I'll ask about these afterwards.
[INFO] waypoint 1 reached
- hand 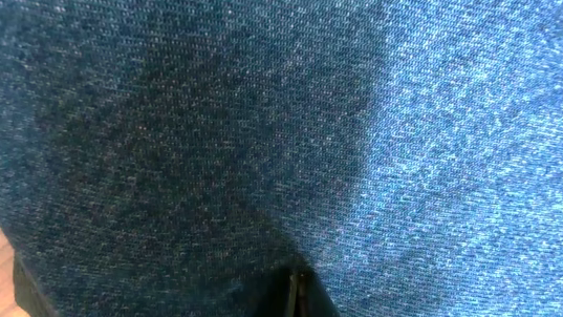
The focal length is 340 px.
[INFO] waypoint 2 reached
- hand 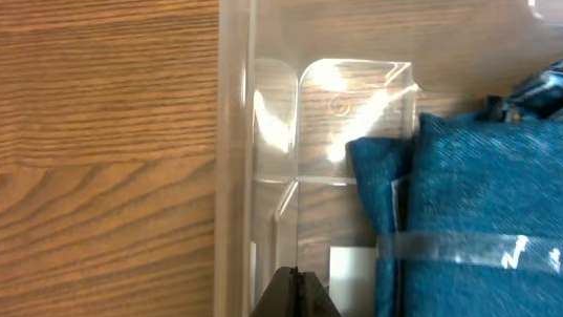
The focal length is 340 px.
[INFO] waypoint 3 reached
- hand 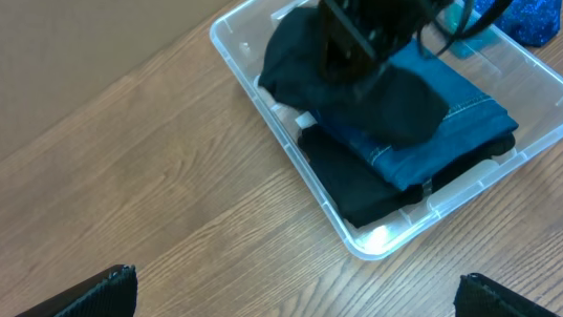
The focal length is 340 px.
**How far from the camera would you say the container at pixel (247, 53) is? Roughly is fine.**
It's roughly 536 mm from the lens.

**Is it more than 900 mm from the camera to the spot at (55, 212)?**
No.

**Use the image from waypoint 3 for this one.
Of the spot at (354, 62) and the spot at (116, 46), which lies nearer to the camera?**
The spot at (354, 62), I think.

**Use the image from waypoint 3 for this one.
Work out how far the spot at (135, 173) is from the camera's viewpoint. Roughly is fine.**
592 mm or so.

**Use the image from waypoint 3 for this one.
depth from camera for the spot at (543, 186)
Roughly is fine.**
About 416 mm from the camera.

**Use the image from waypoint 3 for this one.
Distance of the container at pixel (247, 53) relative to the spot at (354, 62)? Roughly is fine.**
Roughly 289 mm.

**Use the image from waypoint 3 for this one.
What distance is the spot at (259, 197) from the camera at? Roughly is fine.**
Roughly 513 mm.

